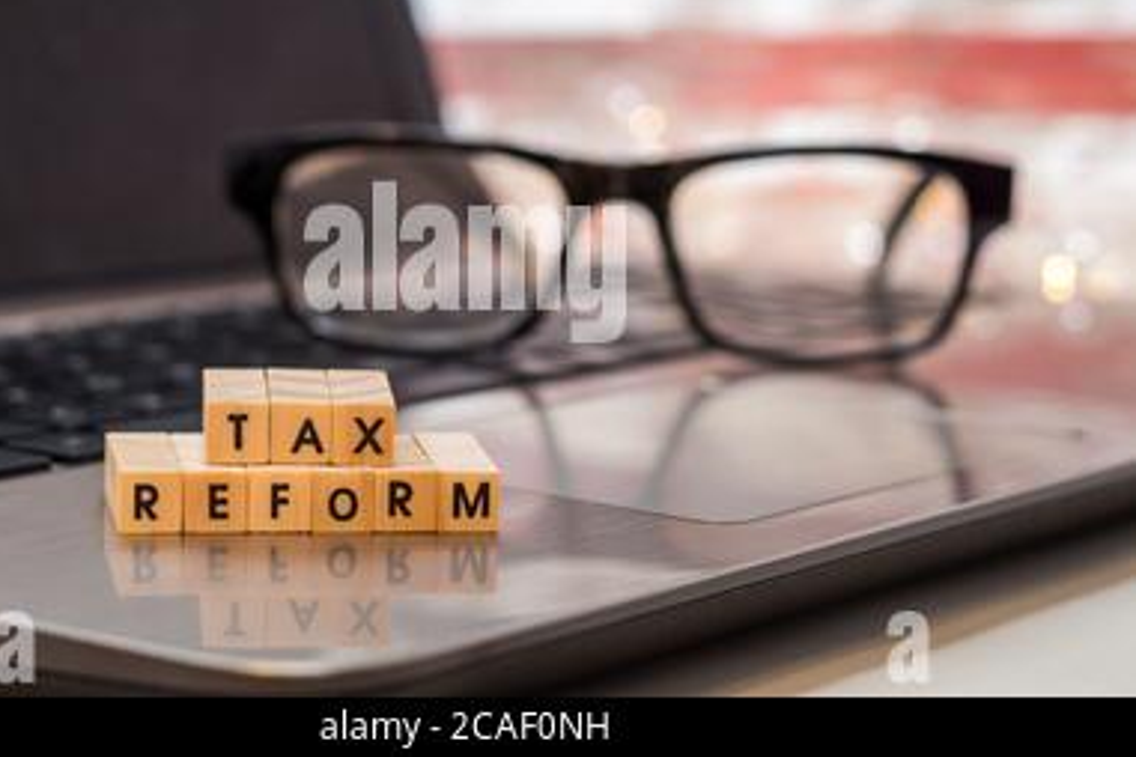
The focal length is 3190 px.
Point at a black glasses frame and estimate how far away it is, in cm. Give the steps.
Pixel: (621, 186)
Edges: (228, 192), (985, 239)
Span in the image = √((985 - 228)² + (239 - 192)²) = 758 px
True span ≈ 13.8 cm
Depth = focal length · true span / span in the image = 3190 · 13.8 / 758 = 58.1 cm
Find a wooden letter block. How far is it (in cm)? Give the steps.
Pixel: (237, 415)
Edges: (231, 371), (240, 463)
Span in the image = √((240 - 231)² + (463 - 371)²) = 92 px
True span ≈ 1.2 cm
Depth = focal length · true span / span in the image = 3190 · 1.2 / 92 = 41.6 cm
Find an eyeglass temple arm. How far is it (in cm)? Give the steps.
Pixel: (898, 227)
Edges: (872, 290), (925, 171)
Span in the image = √((925 - 872)² + (290 - 171)²) = 130 px
True span ≈ 2.6 cm
Depth = focal length · true span / span in the image = 3190 · 2.6 / 130 = 63.8 cm
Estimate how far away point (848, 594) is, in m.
0.418
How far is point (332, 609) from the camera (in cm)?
37.6
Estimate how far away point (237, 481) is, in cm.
41.0
